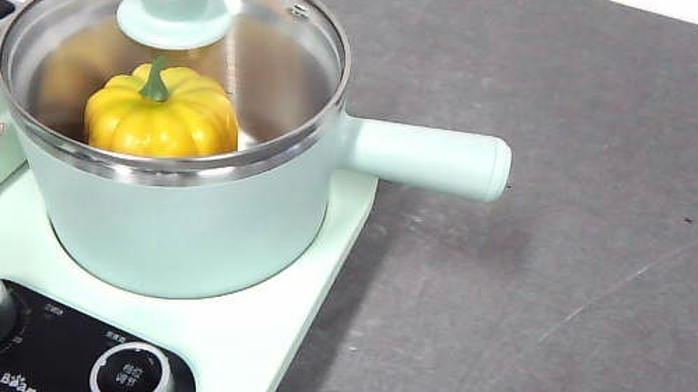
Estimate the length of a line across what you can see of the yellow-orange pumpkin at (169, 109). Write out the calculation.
Actual size ≈ 7.7 cm
Opposite edges: (84, 109), (234, 109)
Size in pixels = 234 - 84 = 150 px
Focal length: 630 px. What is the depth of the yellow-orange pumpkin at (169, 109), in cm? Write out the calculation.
Depth = focal length * actual size / size in pixels = 630 * 7.7 / 150 = 32.3 cm
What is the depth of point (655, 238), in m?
0.44
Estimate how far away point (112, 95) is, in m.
0.33
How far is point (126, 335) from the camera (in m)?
0.30
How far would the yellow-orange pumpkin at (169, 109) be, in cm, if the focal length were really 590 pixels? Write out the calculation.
Depth = focal length * actual size / size in pixels = 590 * 7.7 / 150 = 30.3 cm
